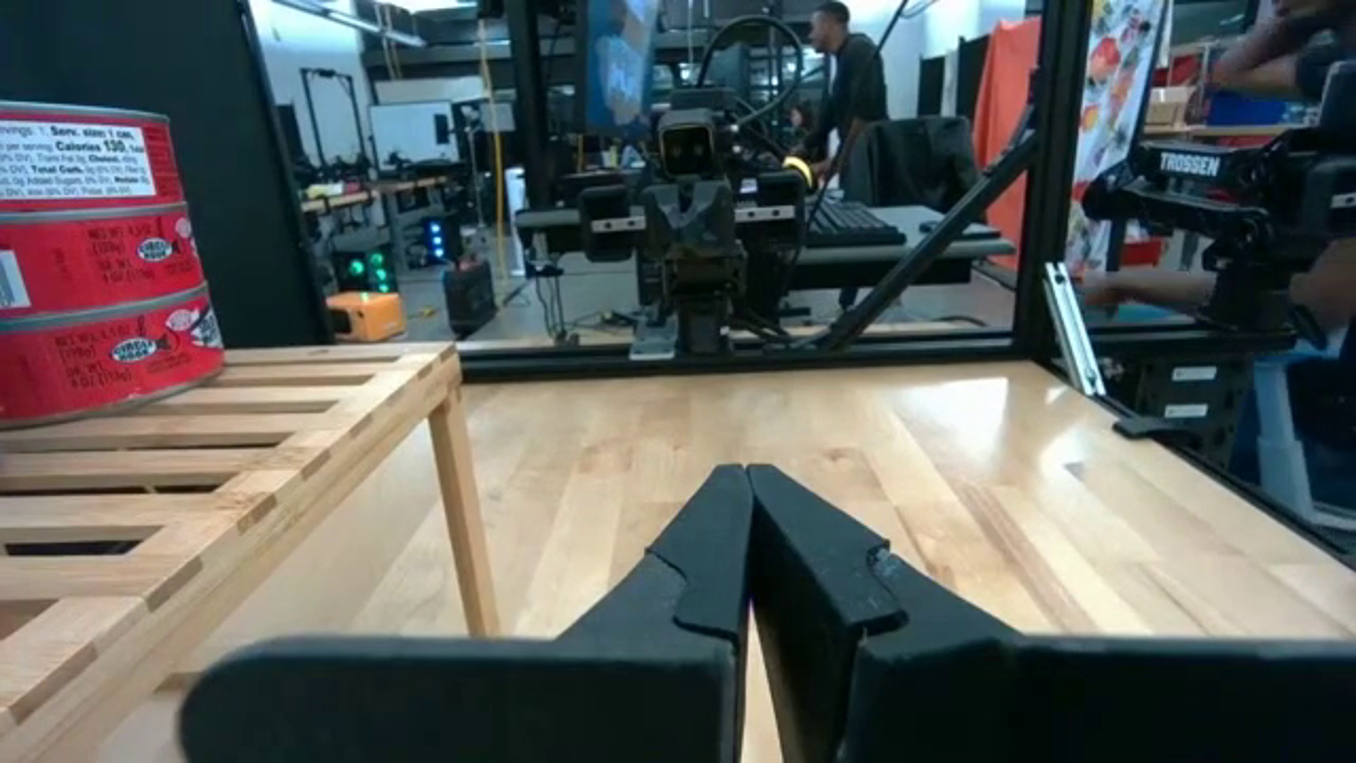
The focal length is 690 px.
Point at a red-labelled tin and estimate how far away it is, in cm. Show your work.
Position in the image: (92, 257)
Endpoints: (95, 210), (102, 307)
Span in pixels = √((102 − 95)² + (307 − 210)²) = 97 px
Real span ≈ 3.0 cm
Distance from the camera = focal length × real span ÷ span in pixels = 690 × 3.0 ÷ 97 = 21.3 cm
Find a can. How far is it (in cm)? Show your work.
Position in the image: (87, 157)
Endpoints: (92, 109), (92, 206)
Span in pixels = 206 − 109 = 97 px
Real span ≈ 3.0 cm
Distance from the camera = focal length × real span ÷ span in pixels = 690 × 3.0 ÷ 97 = 21.3 cm
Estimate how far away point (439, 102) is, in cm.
498.0
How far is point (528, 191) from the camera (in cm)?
113.2
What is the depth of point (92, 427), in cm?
21.4
